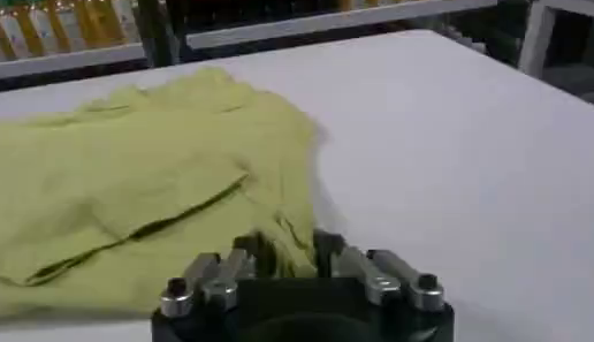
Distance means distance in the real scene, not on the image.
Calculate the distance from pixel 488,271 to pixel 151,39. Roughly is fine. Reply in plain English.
Pixel 488,271 and pixel 151,39 are 94 centimeters apart.
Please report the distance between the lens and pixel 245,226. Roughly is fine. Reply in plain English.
Measured from the camera, pixel 245,226 is 25 centimeters away.
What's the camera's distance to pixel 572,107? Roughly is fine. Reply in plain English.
The distance between the lens and pixel 572,107 is 36 centimeters.
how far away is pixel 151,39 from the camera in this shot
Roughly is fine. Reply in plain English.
In this image, the depth of pixel 151,39 is roughly 93 centimeters.
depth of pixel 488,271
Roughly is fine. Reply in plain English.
In camera coordinates, pixel 488,271 has a depth of 21 centimeters.
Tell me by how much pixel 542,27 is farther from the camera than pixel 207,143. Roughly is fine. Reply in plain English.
Depth-wise, pixel 542,27 exceeds pixel 207,143 by 61 centimeters.
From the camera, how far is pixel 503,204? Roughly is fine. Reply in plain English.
Pixel 503,204 is at a depth of 25 centimeters.
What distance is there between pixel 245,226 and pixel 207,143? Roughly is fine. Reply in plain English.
Pixel 245,226 and pixel 207,143 sit about 12 centimeters from each other.
